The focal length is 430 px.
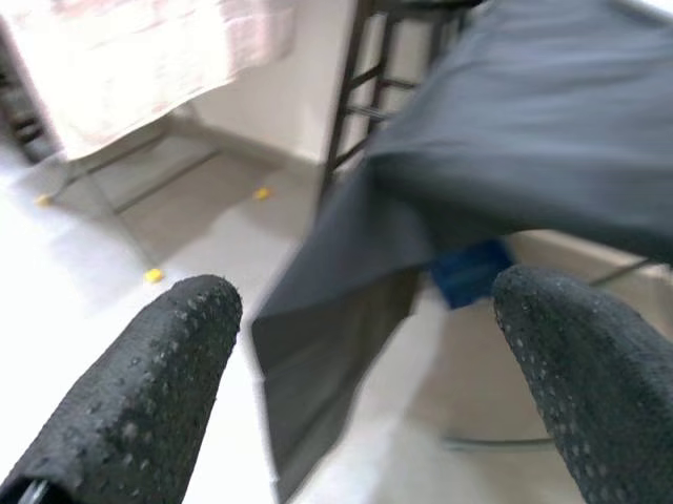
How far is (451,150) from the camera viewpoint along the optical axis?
25.0 centimetres

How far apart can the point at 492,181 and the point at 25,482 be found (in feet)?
0.752

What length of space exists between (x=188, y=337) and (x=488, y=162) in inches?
8.38

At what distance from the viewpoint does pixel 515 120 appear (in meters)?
0.287

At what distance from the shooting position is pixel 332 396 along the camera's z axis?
0.404 meters

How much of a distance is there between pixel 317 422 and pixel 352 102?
69.3 cm

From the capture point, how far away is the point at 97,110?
638mm

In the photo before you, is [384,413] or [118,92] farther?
[384,413]

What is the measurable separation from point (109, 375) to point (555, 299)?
0.256ft

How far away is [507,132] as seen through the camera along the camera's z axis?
273 millimetres

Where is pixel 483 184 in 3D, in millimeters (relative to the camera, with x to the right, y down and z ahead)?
(77, -37, 235)

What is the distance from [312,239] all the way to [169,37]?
0.624 meters

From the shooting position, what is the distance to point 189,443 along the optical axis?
0.237 ft

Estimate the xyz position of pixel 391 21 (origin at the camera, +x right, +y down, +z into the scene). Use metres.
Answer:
(0.103, -0.491, 0.910)

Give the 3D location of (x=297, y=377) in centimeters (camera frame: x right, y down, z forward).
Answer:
(-3.6, 9.9, 33.5)

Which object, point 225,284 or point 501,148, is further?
point 501,148

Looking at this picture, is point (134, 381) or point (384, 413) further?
point (384, 413)

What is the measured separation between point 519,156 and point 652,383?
21.3cm

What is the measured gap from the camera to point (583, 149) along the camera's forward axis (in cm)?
26.3

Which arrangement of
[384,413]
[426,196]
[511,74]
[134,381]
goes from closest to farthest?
1. [134,381]
2. [426,196]
3. [511,74]
4. [384,413]

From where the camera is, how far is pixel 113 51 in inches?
24.69

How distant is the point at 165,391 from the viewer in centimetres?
6.5

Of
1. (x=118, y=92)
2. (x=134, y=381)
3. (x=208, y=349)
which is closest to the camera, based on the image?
(x=134, y=381)
